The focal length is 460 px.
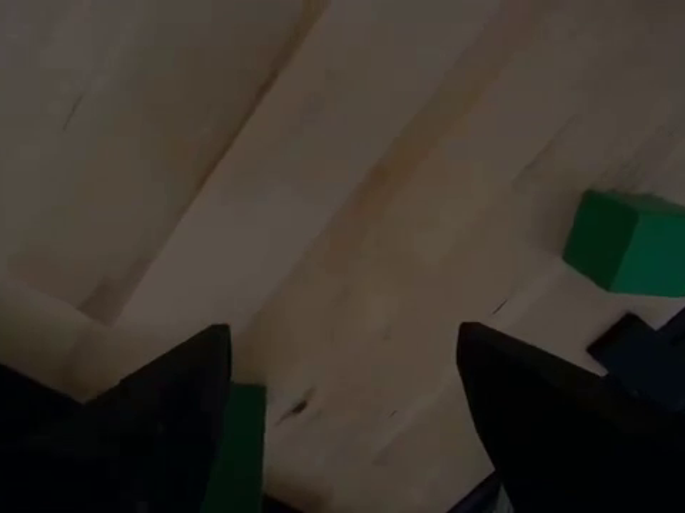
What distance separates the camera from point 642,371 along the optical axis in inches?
8.40

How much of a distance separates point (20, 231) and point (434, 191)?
15.6cm

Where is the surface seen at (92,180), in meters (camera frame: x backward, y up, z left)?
(-0.159, 0.028, 0.090)

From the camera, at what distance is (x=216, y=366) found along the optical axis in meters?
0.089

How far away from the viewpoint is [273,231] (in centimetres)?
17.6

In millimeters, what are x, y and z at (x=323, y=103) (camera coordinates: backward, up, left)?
(-159, 53, 7)

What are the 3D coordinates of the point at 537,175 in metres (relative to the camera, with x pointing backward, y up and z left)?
(-0.180, 0.030, -0.073)

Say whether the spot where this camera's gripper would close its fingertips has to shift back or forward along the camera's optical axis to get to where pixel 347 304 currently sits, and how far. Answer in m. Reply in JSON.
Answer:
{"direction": "forward", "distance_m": 0.082}

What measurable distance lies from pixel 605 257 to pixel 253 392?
148mm

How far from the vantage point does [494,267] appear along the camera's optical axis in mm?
193

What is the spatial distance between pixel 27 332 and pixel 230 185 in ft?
0.349

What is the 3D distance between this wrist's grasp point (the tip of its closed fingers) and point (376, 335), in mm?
92

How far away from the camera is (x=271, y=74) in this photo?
0.154 meters

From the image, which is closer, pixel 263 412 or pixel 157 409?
pixel 157 409

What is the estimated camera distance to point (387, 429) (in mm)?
222

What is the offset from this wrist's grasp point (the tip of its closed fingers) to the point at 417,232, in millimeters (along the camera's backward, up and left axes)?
(-73, 29, -28)

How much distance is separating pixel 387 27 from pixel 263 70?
1.69 inches

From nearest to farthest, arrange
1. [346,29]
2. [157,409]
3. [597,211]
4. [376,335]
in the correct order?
[157,409], [346,29], [597,211], [376,335]

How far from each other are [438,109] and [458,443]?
0.160 m

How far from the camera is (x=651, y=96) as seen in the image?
173 millimetres

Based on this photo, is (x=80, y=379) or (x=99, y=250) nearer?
(x=99, y=250)

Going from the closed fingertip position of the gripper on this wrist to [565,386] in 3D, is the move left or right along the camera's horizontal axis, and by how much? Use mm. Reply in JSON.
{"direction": "right", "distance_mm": 33}

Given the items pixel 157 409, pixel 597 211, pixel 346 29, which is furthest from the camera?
pixel 597 211

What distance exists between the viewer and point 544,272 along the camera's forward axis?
0.648ft

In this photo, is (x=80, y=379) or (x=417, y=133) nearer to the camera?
(x=417, y=133)

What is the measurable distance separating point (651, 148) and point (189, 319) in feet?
0.625

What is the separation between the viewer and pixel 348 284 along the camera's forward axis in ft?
0.619
